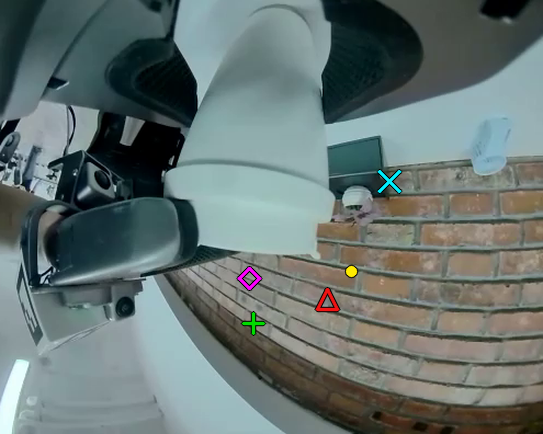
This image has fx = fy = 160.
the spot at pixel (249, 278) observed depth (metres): 0.59
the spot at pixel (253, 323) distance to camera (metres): 0.54
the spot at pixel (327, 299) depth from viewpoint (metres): 0.40
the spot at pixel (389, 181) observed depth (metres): 0.34
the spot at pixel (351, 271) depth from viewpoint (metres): 0.37
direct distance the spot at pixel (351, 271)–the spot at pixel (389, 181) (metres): 0.23
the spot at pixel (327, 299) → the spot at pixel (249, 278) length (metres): 0.30
